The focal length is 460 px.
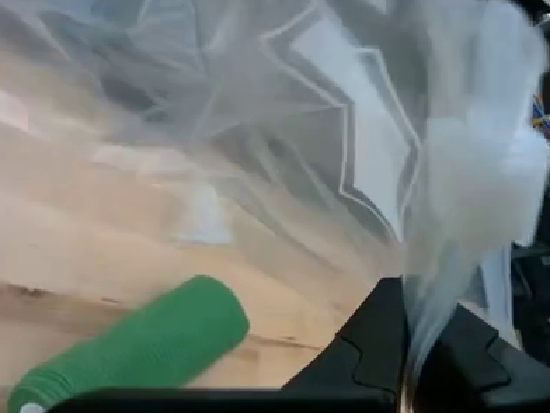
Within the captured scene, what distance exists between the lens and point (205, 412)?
0.04 m

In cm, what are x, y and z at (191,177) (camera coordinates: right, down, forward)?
(-5.7, -2.0, 33.4)

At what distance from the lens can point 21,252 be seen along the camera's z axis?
235 millimetres

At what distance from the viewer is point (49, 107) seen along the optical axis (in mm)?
287

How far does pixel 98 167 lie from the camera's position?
28.9cm

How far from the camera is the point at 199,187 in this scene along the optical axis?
0.34 meters

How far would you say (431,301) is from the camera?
8.1 cm

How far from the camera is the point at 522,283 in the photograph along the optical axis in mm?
2486

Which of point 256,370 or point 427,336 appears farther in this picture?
point 256,370

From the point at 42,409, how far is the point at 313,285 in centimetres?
22.6

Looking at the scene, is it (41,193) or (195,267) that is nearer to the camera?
(41,193)

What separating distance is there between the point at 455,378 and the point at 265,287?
280 millimetres

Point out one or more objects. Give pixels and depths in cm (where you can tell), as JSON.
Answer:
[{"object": "dark green bandage", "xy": [133, 353], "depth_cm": 20.8}, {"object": "crumpled clear plastic wrapper", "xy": [357, 127]}]

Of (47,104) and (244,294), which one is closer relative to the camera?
(47,104)

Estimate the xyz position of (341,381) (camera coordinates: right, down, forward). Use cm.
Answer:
(0.9, 2.3, 5.8)

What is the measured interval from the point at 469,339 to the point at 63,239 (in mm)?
231

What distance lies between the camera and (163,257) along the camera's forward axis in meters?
0.29

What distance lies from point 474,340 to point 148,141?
11.23 inches
